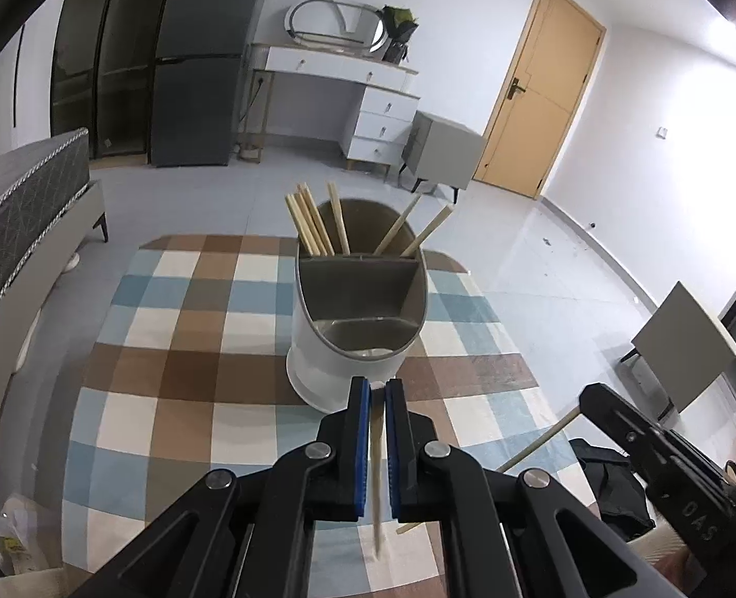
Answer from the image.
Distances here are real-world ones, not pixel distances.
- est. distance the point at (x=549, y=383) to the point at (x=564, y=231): 198.8 cm
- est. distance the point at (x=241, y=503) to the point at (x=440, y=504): 4.8 cm
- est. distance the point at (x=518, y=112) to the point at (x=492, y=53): 60.5 cm
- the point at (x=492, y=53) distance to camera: 177.2 cm
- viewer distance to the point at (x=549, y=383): 91.2 cm
